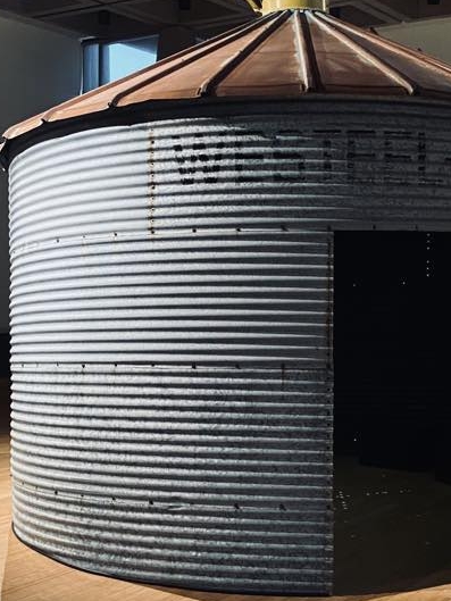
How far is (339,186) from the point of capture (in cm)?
424

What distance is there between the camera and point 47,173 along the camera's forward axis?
4.91m

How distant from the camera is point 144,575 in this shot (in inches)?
173

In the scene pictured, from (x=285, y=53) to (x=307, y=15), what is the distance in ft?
2.58

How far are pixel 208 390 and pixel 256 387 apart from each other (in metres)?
0.21

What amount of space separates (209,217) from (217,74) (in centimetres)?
63

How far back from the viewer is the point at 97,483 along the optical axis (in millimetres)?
4546

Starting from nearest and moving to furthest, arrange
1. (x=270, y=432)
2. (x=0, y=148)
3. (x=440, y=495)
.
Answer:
(x=270, y=432) < (x=0, y=148) < (x=440, y=495)

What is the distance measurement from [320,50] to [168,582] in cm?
248

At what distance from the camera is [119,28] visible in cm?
1394

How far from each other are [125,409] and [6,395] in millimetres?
8667

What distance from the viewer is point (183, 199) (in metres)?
4.37

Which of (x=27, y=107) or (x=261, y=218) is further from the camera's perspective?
(x=27, y=107)

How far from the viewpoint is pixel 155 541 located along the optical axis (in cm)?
437

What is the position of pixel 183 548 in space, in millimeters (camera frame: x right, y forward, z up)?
(-178, 4301, -1055)

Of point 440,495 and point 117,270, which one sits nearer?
point 117,270

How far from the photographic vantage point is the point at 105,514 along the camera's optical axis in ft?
14.8

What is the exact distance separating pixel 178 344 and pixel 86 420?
24.0 inches

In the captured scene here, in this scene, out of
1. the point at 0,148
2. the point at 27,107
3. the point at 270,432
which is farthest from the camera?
the point at 27,107

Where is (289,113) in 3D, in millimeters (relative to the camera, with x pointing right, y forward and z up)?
(267, 4257, 779)

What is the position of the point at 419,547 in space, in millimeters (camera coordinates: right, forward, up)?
(986, 5070, -1252)

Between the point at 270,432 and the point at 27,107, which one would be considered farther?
the point at 27,107

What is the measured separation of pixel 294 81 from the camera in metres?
4.22
